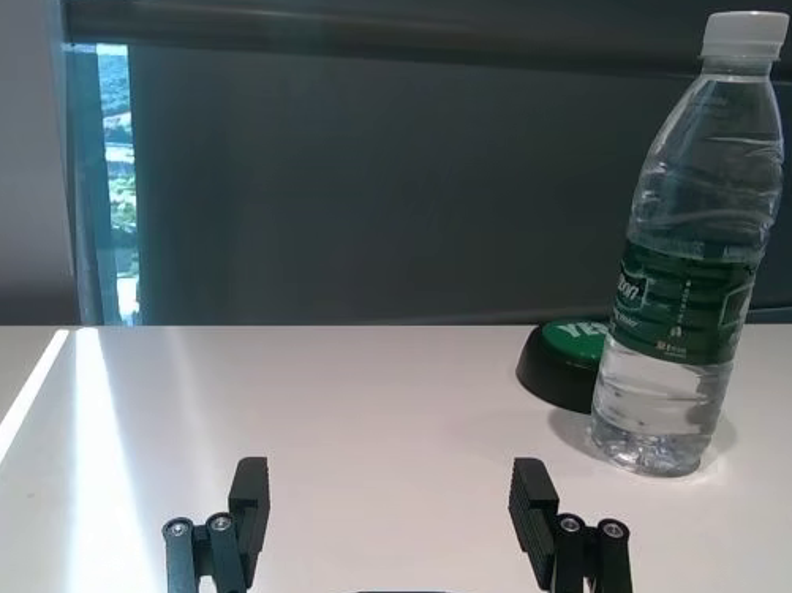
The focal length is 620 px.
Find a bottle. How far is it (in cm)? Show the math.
Pixel: (709, 185)
Edge pixels: (638, 471), (753, 11)
Size in the image = sqrt((753 - 638)^2 + (471 - 11)^2) = 474 px
Physical size ≈ 21.8 cm
Distance from the camera = focal length * physical size / size in the image = 620 * 21.8 / 474 = 28.5 cm
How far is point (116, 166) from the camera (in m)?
0.840
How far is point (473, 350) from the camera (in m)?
0.453
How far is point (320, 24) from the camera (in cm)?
61.8
